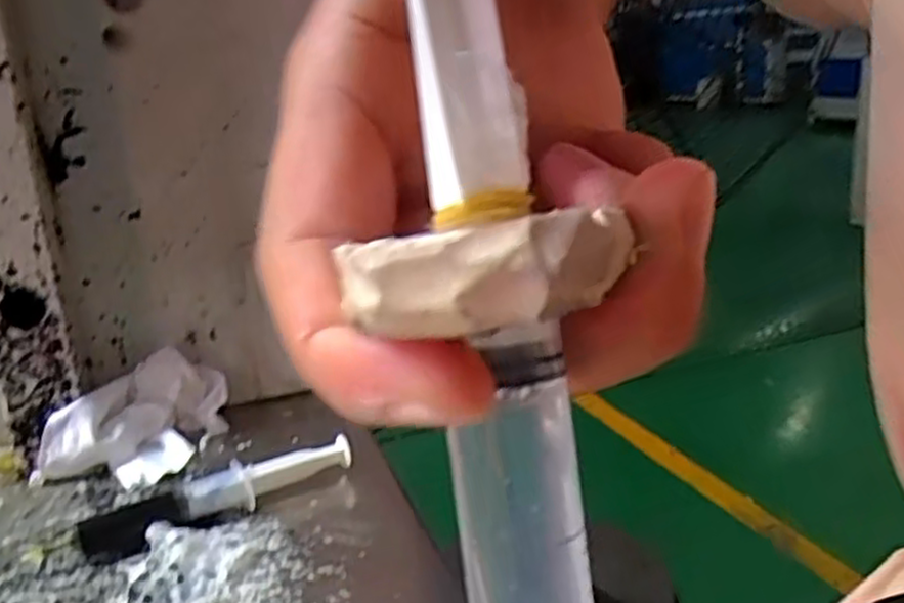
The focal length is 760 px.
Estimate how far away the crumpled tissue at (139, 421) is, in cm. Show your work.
Opposite edges: (38, 450), (226, 378)
True size ≈ 11.3 cm
Size in pixels = sqrt((226 - 38)^2 + (450 - 378)^2) = 201 px
Distance = focal length * true size / size in pixels = 760 * 11.3 / 201 = 42.7 cm
